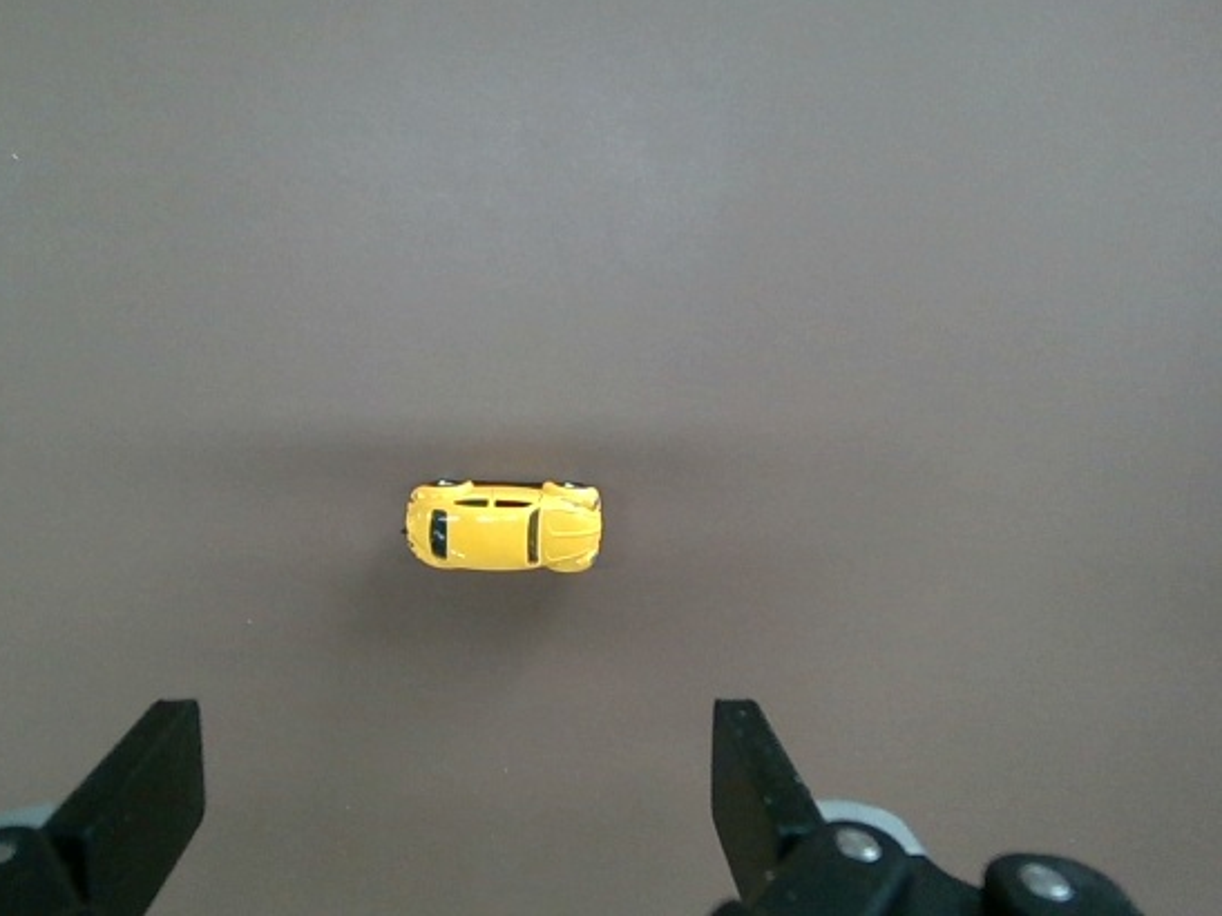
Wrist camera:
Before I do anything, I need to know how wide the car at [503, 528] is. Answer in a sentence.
The width across the car at [503, 528] works out to 4.6 centimeters.

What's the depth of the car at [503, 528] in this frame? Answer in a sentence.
The camera's distance to the car at [503, 528] comes out to 44.6 centimeters.

